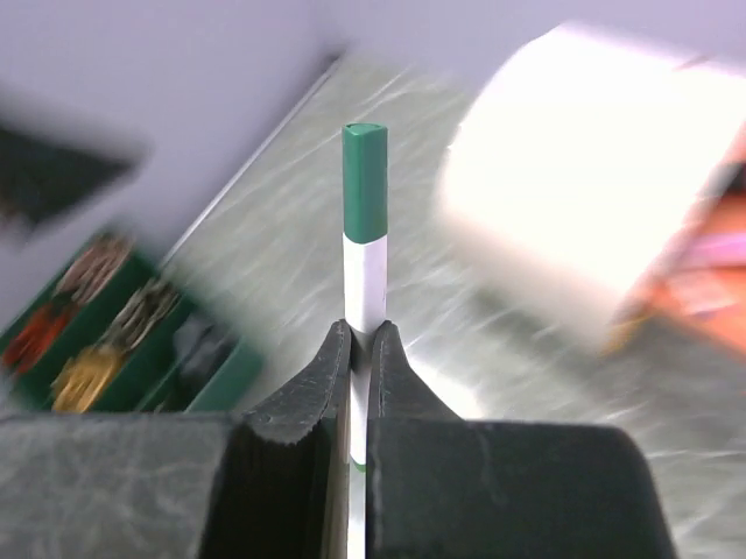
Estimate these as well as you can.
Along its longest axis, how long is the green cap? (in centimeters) My estimate is 3.0 centimeters.
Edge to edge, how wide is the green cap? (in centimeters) The green cap: about 1.0 centimeters.
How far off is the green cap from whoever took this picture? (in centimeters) I'd say 10.8 centimeters.
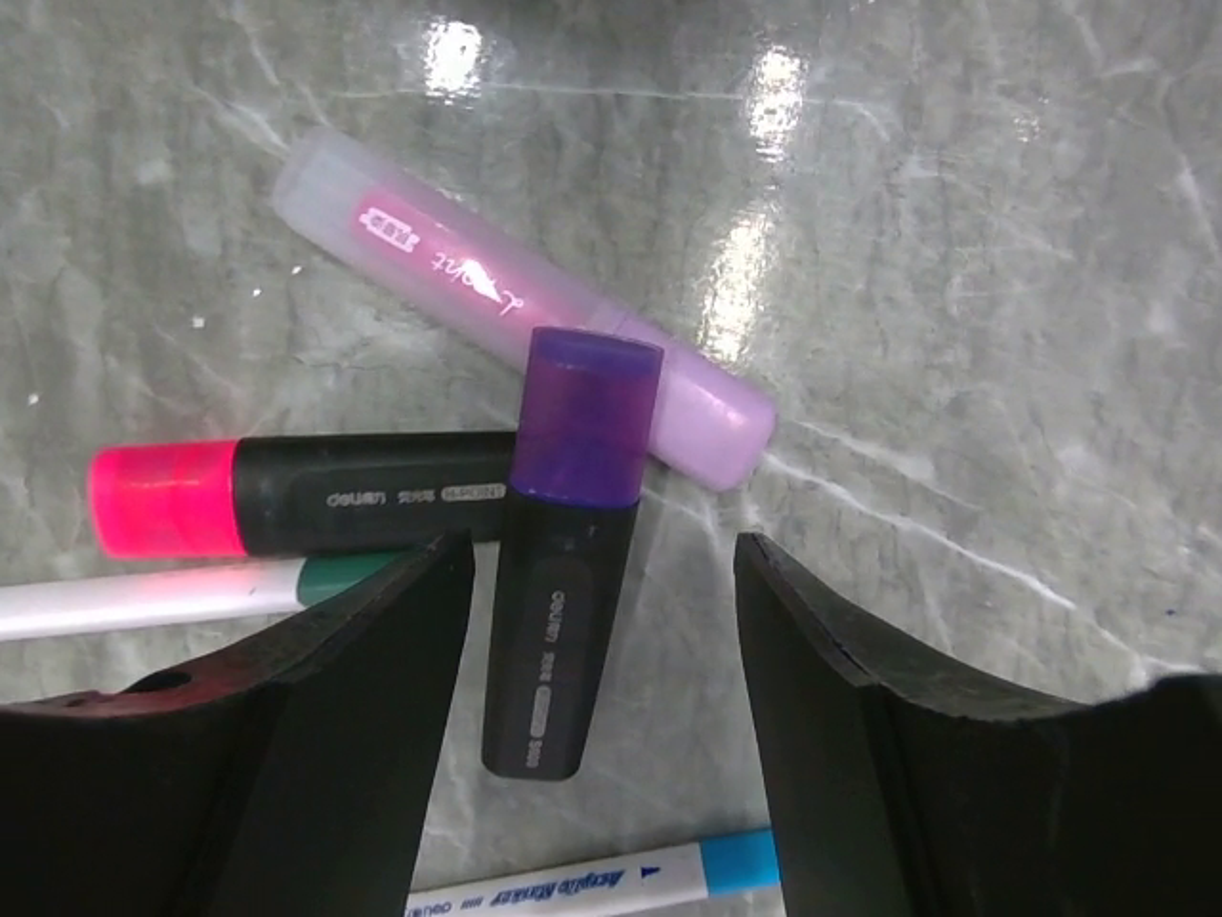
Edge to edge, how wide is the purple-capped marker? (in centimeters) The purple-capped marker: about 2.6 centimeters.
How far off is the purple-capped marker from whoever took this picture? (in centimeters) I'd say 14.3 centimeters.
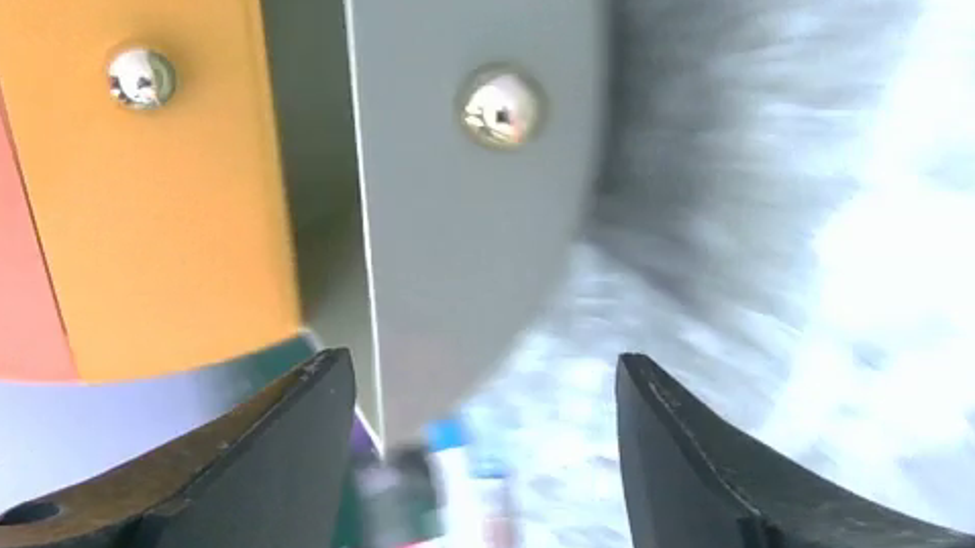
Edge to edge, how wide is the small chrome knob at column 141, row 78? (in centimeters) The small chrome knob at column 141, row 78: about 1.9 centimeters.
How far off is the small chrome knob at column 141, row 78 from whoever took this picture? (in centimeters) I'd say 23.5 centimeters.
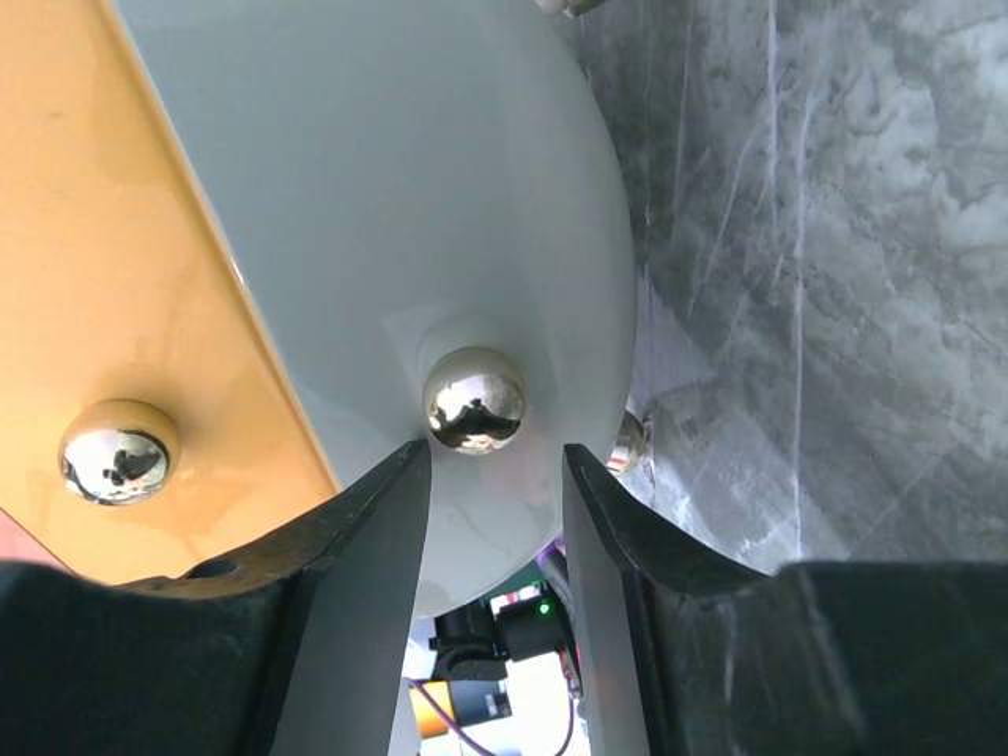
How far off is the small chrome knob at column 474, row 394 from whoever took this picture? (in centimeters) I'd say 13.4 centimeters.
